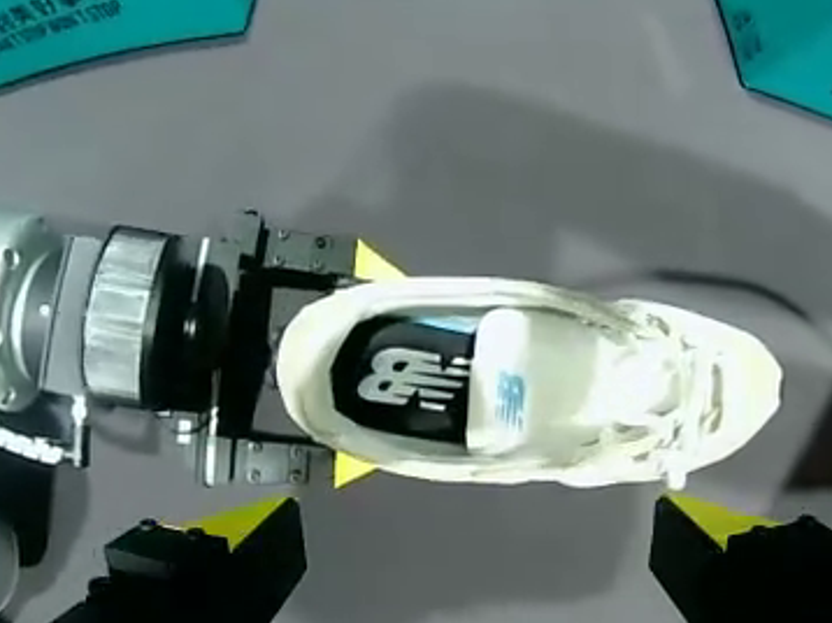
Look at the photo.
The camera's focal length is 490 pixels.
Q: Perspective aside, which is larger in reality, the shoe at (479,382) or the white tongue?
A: shoe
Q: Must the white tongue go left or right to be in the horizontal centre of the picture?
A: left
